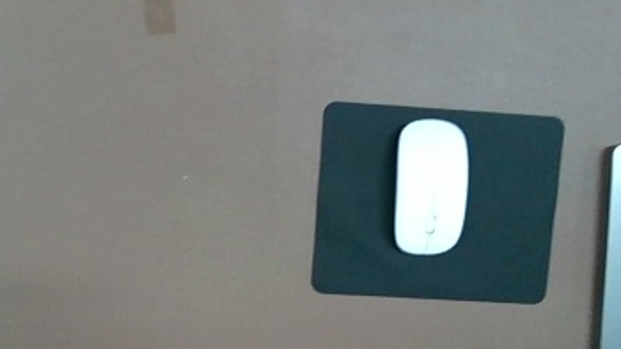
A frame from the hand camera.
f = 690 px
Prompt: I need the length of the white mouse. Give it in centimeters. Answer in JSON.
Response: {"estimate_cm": 11.5}

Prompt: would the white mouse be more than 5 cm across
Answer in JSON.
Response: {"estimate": true}

